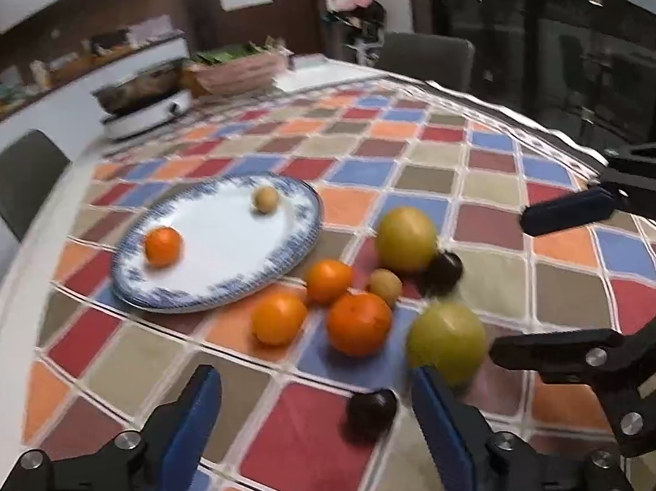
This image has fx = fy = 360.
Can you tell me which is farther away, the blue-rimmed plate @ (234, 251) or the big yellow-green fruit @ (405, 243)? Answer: The blue-rimmed plate is further away.
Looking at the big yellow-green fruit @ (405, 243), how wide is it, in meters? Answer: Maybe 0.046 m.
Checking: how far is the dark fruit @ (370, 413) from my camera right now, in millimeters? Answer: About 174 mm.
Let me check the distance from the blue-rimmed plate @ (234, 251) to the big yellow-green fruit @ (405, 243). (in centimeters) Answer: About 15.8 cm, straight-line.
